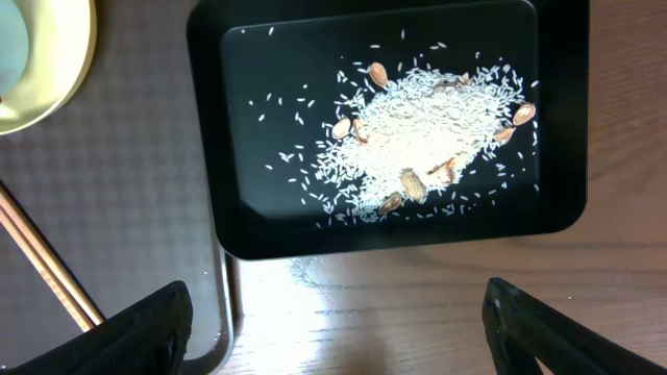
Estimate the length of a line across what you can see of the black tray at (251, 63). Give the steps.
True size ~ 27.4 cm
Edge pixels: (202, 129), (586, 129)
Size in pixels = 586 - 202 = 384 px
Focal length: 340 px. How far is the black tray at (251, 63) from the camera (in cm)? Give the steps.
Distance from the camera = focal length * true size / size in pixels = 340 * 27.4 / 384 = 24.3 cm
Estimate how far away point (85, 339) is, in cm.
6.5
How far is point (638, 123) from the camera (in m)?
0.276
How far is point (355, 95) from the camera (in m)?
0.269
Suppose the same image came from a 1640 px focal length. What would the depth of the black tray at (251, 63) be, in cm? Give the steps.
Distance from the camera = focal length * true size / size in pixels = 1640 * 27.4 / 384 = 117.0 cm
